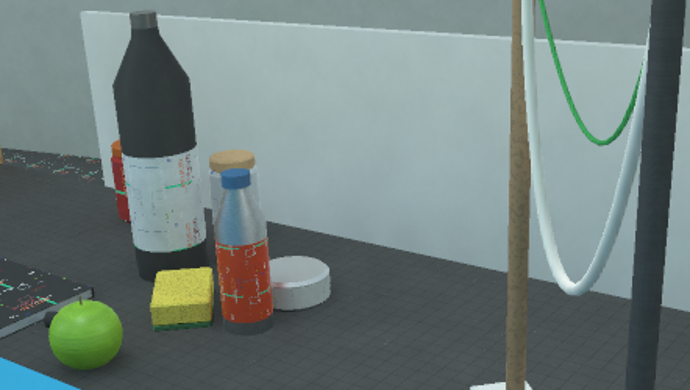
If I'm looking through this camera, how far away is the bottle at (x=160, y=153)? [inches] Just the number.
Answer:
44.6
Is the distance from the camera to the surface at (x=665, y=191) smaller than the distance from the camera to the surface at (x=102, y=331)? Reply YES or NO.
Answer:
YES.
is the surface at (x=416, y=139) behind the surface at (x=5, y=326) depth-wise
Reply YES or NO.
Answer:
YES.
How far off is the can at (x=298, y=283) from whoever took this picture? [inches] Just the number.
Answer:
42.5
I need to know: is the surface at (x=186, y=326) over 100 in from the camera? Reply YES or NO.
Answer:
NO.
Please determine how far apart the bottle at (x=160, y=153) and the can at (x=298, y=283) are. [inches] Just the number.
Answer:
8.7
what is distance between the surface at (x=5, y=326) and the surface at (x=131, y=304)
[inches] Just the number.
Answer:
5.6
